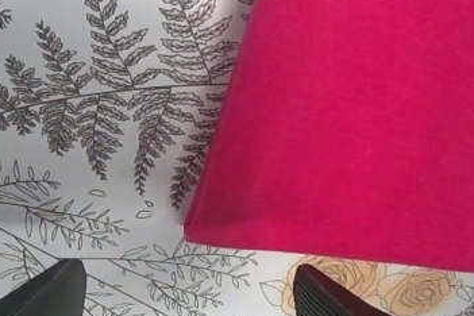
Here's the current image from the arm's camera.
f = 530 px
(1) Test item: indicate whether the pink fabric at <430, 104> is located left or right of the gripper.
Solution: right
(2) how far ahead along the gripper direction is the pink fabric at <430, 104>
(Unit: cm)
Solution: ~3.8 centimeters
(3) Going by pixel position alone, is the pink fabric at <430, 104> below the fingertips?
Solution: no
